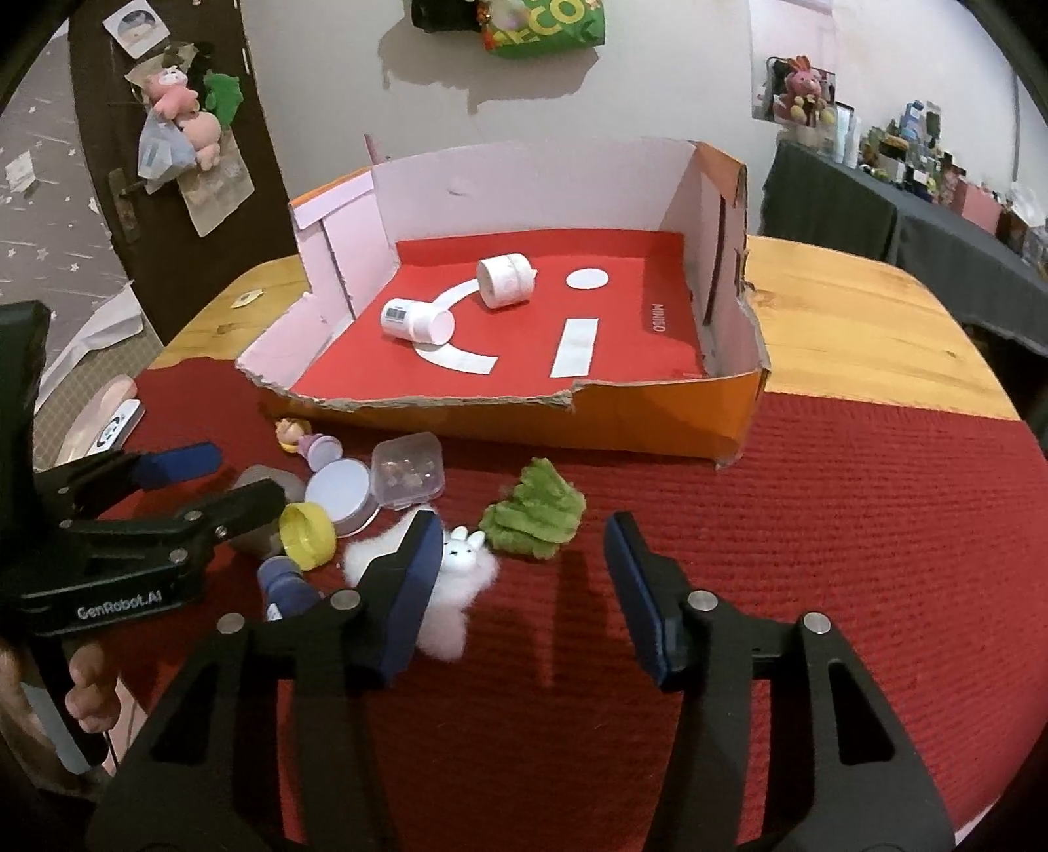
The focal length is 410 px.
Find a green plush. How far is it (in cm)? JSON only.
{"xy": [540, 516], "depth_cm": 14.2}
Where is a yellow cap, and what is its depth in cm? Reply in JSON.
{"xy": [307, 531], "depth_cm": 15.4}
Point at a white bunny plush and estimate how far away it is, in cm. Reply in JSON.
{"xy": [467, 572], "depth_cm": 13.6}
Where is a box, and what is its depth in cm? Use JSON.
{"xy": [656, 211], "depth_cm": 27.4}
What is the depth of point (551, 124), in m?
1.011
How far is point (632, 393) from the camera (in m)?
0.134
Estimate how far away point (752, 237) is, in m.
0.358
